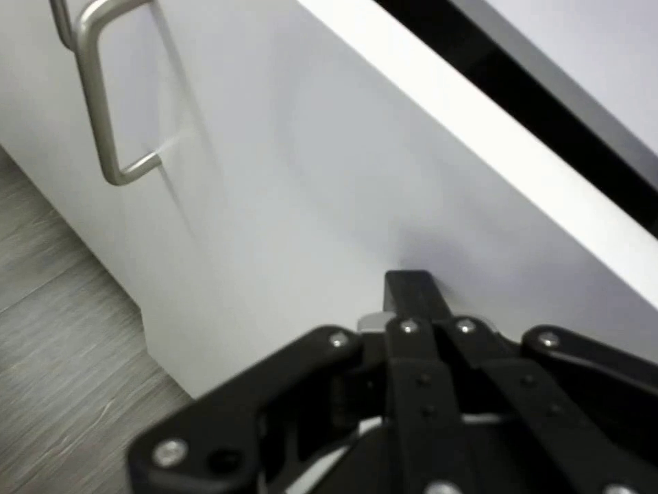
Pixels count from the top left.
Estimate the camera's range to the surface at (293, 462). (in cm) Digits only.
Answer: 10.8
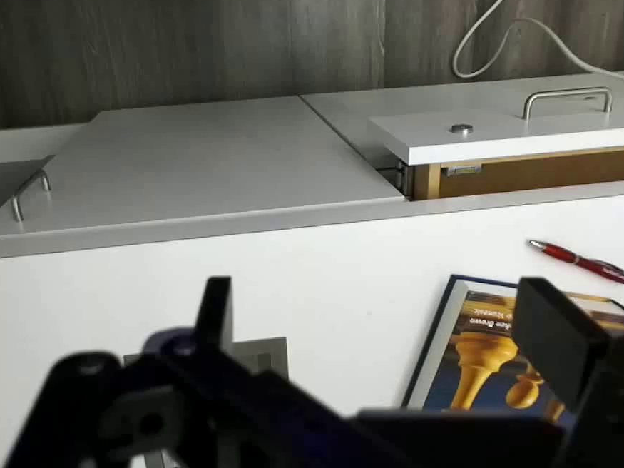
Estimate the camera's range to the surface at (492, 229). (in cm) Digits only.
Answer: 54.5
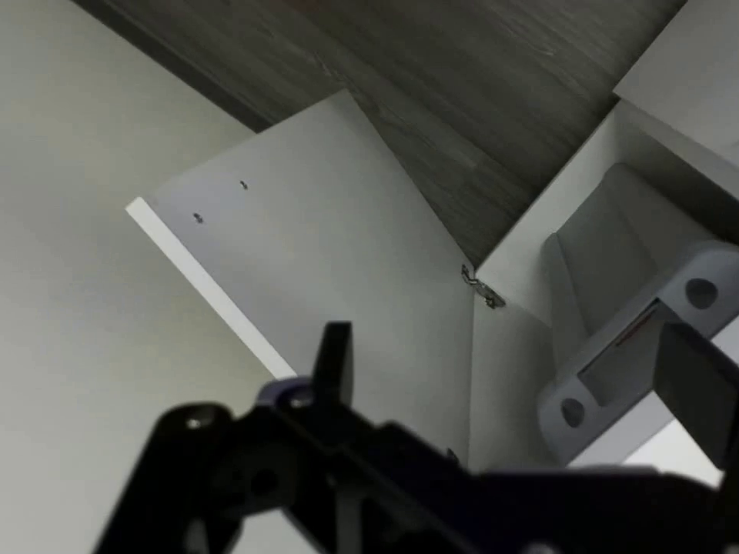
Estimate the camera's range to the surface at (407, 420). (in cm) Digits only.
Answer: 63.2
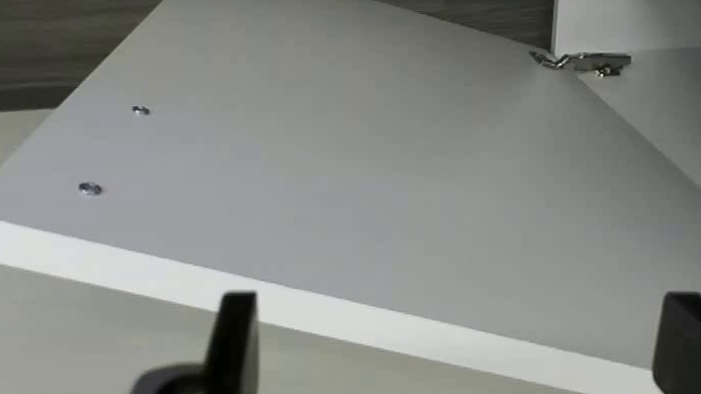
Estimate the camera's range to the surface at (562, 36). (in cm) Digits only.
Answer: 107.3
